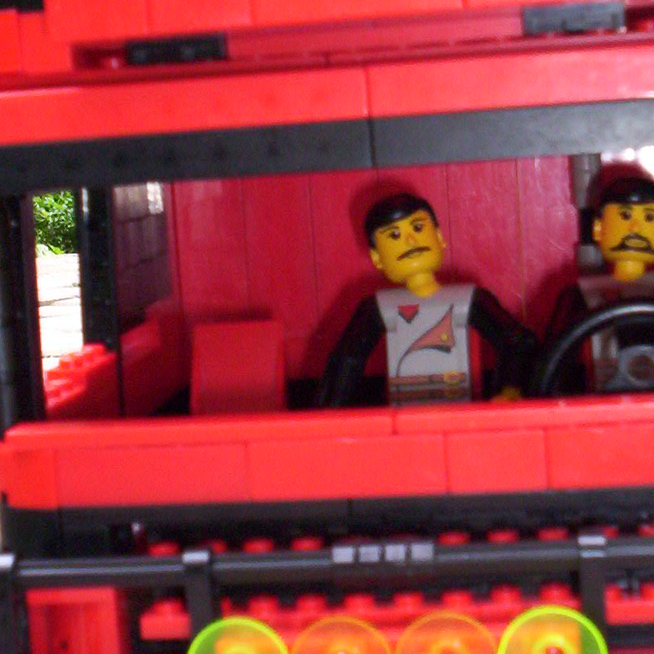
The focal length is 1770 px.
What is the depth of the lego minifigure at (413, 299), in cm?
33.7
